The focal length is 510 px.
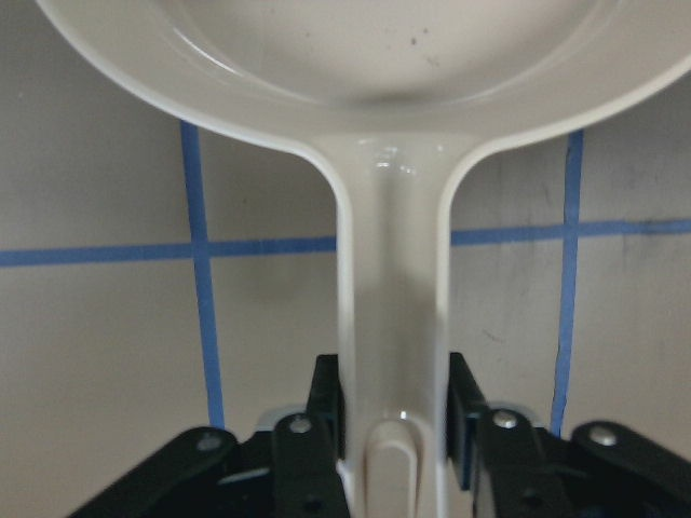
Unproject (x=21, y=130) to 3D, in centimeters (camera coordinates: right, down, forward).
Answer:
(-18.5, -7.1, 28.0)

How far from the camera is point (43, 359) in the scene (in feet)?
1.01

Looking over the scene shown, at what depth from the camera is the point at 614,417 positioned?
366 mm

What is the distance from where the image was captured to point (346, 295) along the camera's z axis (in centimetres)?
14.1

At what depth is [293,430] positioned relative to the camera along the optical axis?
0.11 m

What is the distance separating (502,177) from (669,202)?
118 millimetres

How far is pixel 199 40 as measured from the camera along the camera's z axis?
6.87 inches

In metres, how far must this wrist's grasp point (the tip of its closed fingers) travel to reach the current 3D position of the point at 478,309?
0.19

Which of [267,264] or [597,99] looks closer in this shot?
[597,99]

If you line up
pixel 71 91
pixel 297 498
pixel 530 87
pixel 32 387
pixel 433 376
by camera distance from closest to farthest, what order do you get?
pixel 297 498 → pixel 433 376 → pixel 530 87 → pixel 71 91 → pixel 32 387

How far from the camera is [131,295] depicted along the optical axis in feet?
1.00

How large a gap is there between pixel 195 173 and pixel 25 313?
13.3 cm

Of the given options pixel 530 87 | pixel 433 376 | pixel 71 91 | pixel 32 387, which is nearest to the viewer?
pixel 433 376

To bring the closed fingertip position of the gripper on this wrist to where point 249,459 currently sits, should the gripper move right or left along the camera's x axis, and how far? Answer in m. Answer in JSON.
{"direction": "left", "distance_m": 0.034}

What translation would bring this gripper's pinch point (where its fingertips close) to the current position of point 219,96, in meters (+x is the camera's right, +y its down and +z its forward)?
(-0.054, -0.090, 0.002)

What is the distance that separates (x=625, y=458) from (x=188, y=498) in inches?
3.26

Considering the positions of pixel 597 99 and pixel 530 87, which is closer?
pixel 597 99

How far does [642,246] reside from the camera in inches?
13.31

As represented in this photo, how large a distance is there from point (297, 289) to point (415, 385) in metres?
0.18

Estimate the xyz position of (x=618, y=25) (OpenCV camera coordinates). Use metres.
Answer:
(0.089, -0.078, 0.170)

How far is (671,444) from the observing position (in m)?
0.38

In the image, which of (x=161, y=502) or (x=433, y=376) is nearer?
(x=161, y=502)

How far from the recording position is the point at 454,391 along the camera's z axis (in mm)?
133

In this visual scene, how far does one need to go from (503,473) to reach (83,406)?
308 millimetres

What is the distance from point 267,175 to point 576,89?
0.19m

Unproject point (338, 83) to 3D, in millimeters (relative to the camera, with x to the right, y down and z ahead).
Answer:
(-6, -62, 180)

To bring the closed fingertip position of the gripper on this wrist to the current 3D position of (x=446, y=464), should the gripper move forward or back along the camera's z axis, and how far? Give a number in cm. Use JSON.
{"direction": "back", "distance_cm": 2.0}
